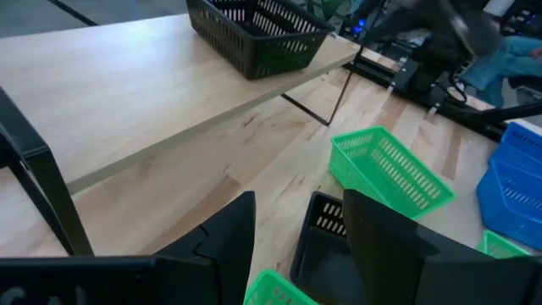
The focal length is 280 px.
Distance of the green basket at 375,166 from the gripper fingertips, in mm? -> It's 386 mm.
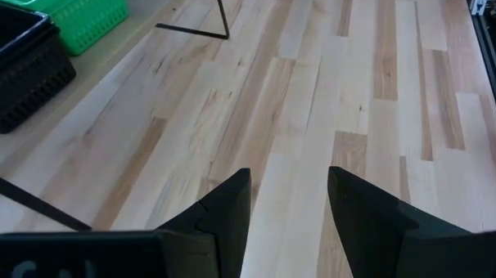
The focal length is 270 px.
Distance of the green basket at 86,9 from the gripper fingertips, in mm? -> It's 314 mm.
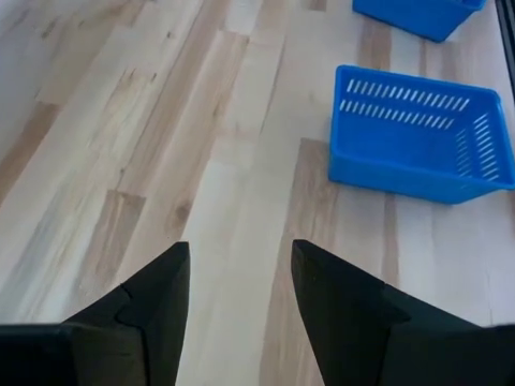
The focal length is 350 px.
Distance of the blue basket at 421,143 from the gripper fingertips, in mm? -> It's 352 mm.
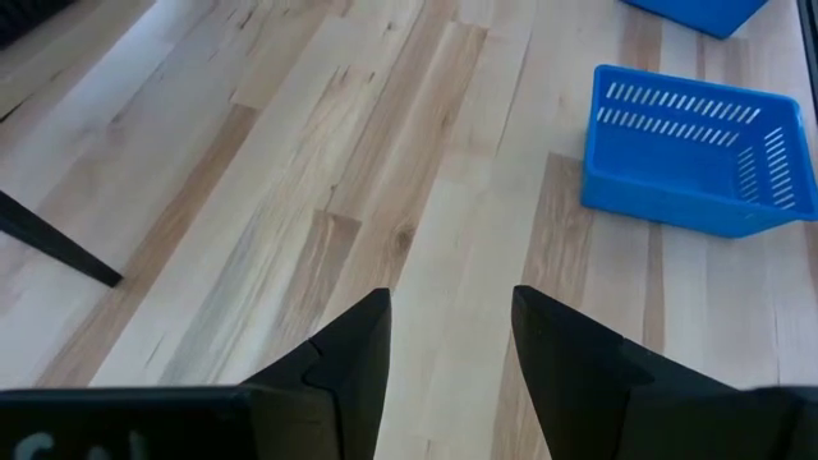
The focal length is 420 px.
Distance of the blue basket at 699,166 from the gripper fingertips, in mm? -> It's 358 mm.
